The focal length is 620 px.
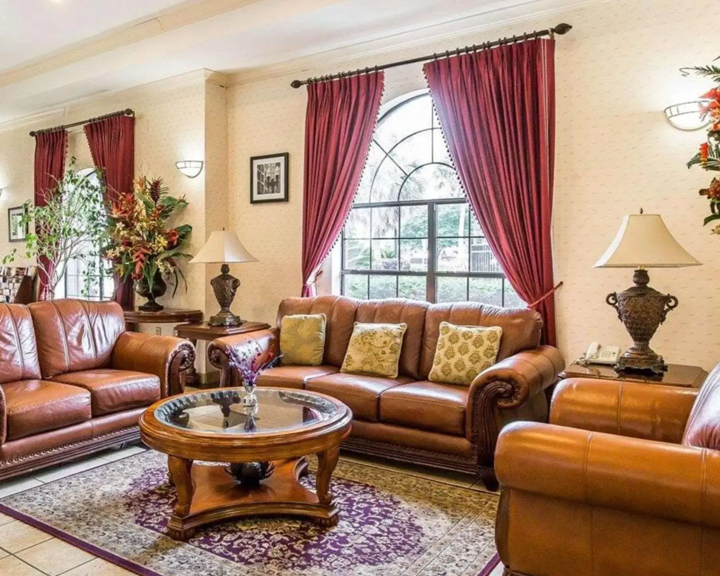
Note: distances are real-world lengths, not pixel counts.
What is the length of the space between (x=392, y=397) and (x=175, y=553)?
5.34 feet

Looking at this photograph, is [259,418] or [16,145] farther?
[16,145]

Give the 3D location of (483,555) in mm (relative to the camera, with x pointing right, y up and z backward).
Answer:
(535, -1171, -2778)

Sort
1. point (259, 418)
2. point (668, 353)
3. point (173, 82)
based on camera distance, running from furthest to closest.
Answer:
point (173, 82) → point (668, 353) → point (259, 418)

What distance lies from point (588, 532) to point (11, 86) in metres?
7.05

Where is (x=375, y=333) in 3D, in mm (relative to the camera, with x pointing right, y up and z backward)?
(100, -321, -4442)

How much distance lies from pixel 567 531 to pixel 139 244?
4.78 metres

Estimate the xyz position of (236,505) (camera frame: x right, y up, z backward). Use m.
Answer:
(-0.60, -1.06, -2.98)

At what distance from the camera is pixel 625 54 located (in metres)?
4.20

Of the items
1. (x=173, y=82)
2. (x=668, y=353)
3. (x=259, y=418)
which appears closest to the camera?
(x=259, y=418)

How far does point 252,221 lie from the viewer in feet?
19.4

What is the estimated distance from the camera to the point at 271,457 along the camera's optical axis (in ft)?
9.00

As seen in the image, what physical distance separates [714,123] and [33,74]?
6210mm

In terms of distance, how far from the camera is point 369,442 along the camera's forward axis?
3.96m

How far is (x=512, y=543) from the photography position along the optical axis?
2323 mm

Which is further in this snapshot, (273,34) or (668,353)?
(273,34)

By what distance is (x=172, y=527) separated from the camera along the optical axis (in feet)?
9.18

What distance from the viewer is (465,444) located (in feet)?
11.8

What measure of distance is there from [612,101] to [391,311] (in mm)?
2022

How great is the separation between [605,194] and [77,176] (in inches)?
219

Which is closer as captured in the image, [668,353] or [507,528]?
[507,528]

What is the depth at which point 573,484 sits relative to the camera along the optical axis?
214 centimetres

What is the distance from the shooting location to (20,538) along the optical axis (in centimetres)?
275
